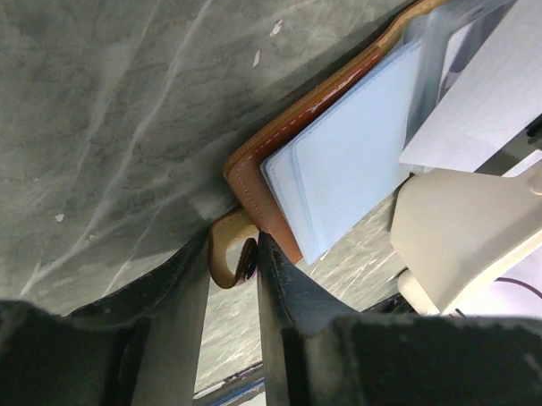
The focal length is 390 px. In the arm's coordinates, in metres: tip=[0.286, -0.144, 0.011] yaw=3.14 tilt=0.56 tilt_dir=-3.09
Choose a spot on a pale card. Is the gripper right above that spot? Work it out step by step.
Pale card: at (513, 66)
Going straight down, the gripper lands at: (231, 238)
Gap right in the picture ≈ 0.094 m
Gap up in the picture ≈ 0.057 m
Picture right, in the arm's axes = (cos(yaw), sin(yaw)) = (cos(3.14), sin(3.14)) = (-1.000, 0.002)
Picture up, in the arm's axes = (-sin(yaw), cos(yaw)) = (-0.002, -1.000)
Move = gap right × picture right + gap up × picture up = 0.094 × (-1.000, 0.002) + 0.057 × (-0.002, -1.000) = (-0.094, -0.057) m
Goal = tip + move = (0.286, -0.144) + (-0.094, -0.057) = (0.192, -0.201) m
Length of the move = √((-0.094)² + (-0.057)²) = 0.110 m
Lined up (within 0.02 m)? 0.110 ≥ 0.02, so no
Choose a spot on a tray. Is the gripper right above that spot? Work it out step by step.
Tray: at (478, 236)
Going straight down, the gripper lands at: (231, 238)
Gap right in the picture ≈ 0.121 m
Gap up in the picture ≈ -0.039 m
Picture right, in the arm's axes = (cos(yaw), sin(yaw)) = (cos(3.14), sin(3.14)) = (-1.000, 0.002)
Picture up, in the arm's axes = (-sin(yaw), cos(yaw)) = (-0.002, -1.000)
Move = gap right × picture right + gap up × picture up = 0.121 × (-1.000, 0.002) + (-0.039) × (-0.002, -1.000) = (-0.121, 0.039) m
Goal = tip + move = (0.286, -0.144) + (-0.121, 0.039) = (0.165, -0.105) m
Length of the move = √((-0.121)² + 0.039²) = 0.127 m
Lined up (within 0.02 m)? 0.127 ≥ 0.02, so no
